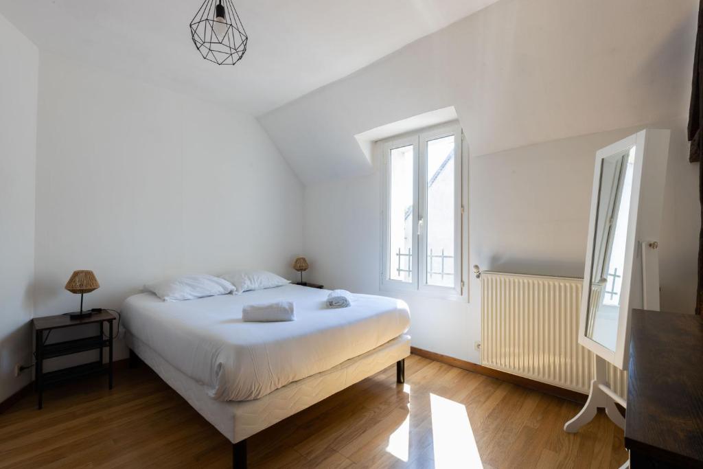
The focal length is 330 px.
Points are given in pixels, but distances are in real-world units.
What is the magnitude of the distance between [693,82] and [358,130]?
2395 millimetres

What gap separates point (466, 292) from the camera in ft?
9.55

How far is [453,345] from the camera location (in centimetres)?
299

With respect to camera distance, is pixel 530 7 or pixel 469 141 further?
pixel 469 141

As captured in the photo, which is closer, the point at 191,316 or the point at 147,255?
the point at 191,316

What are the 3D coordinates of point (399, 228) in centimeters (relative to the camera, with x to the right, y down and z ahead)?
(53, -7, 358)

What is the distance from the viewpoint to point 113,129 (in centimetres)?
291

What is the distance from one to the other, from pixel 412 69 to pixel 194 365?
2.54 metres

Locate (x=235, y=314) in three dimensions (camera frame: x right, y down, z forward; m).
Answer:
(-0.80, 0.56, 2.27)

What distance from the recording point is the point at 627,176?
1.70m

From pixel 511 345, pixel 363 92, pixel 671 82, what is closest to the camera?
pixel 671 82

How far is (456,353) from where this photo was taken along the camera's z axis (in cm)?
296

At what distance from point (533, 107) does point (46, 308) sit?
13.1 feet

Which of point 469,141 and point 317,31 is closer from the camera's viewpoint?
point 317,31

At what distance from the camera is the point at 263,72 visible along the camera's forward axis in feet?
9.29

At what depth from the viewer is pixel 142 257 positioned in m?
3.05

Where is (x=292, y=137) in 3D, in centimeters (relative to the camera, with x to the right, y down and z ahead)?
(-71, -116, 392)

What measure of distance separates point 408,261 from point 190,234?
2.29 metres

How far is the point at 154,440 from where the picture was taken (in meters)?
1.88

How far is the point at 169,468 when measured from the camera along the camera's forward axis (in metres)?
1.65

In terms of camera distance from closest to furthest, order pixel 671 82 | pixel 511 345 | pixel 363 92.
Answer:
1. pixel 671 82
2. pixel 511 345
3. pixel 363 92

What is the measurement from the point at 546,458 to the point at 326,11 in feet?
9.38

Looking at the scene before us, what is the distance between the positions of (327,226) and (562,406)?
115 inches
